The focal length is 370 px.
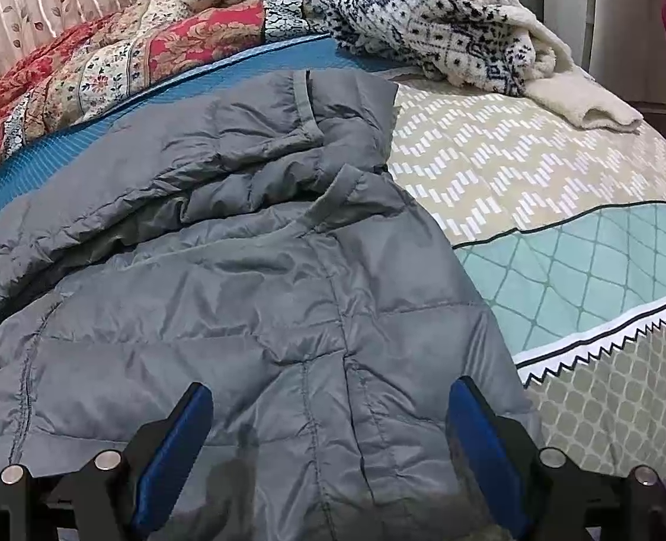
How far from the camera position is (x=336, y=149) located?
237 millimetres

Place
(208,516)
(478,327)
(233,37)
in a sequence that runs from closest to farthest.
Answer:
(208,516) → (478,327) → (233,37)

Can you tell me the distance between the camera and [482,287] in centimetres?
19.5

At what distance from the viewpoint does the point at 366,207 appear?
0.185 m

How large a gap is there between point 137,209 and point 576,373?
0.295 metres

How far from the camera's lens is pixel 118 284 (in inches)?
7.01

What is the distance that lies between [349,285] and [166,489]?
0.407 feet

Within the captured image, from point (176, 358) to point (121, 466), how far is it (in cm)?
9.1

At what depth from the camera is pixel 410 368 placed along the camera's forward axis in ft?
0.458

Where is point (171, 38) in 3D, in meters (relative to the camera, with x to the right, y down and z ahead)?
(-0.317, -0.469, 0.567)

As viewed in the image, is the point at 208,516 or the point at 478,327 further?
the point at 478,327

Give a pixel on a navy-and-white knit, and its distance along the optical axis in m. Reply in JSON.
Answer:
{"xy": [444, 30], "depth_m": 0.303}

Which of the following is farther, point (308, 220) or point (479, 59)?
point (479, 59)

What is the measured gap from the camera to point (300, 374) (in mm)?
150

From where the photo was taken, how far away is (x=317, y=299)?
172mm

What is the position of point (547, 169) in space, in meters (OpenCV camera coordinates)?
(0.168, -0.082, 0.244)

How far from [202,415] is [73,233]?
220 millimetres

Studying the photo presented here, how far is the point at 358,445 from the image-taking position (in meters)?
0.129
